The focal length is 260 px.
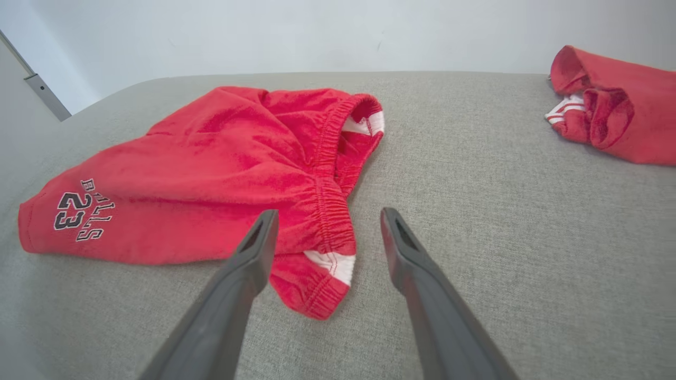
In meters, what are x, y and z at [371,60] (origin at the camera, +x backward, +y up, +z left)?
(-0.564, 0.324, -0.074)

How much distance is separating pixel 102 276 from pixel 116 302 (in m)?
0.033

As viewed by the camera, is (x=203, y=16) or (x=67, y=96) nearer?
(x=203, y=16)

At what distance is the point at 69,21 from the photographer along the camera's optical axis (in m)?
0.760

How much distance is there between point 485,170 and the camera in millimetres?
206

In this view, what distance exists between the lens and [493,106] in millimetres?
274

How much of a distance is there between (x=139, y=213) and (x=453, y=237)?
24.0 cm

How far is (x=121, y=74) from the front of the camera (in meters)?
0.836

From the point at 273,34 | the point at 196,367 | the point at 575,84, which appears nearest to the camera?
the point at 196,367

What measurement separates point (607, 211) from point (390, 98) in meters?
0.229

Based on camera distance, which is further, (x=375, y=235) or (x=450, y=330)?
(x=375, y=235)

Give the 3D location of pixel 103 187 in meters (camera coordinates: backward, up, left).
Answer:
(-0.207, 0.017, 0.192)

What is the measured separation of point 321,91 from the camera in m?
0.230

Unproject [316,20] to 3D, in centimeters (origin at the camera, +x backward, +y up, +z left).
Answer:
(-54.7, 40.2, 4.5)

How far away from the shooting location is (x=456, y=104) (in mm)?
283

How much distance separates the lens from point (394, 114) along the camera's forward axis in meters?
0.277

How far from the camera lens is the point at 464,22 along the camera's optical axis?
465 millimetres

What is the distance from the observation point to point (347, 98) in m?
0.216

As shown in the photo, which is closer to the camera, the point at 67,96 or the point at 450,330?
the point at 450,330

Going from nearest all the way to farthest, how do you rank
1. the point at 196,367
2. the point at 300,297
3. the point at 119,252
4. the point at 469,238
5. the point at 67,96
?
the point at 196,367 → the point at 300,297 → the point at 469,238 → the point at 119,252 → the point at 67,96

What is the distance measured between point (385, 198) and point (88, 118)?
518mm

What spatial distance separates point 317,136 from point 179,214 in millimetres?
122

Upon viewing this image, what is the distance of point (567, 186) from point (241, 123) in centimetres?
25.8
